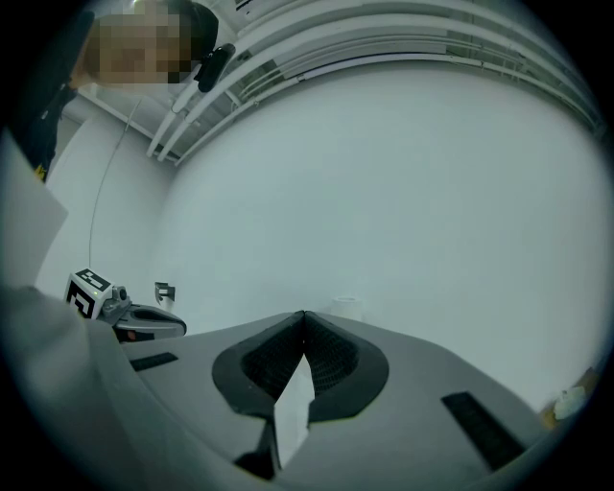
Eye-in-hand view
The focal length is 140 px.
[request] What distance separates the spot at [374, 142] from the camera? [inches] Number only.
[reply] 16.4
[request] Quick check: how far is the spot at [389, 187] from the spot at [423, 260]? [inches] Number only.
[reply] 8.5
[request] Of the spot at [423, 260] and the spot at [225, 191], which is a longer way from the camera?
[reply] spot at [225, 191]
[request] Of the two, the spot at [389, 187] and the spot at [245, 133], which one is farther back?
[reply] spot at [245, 133]
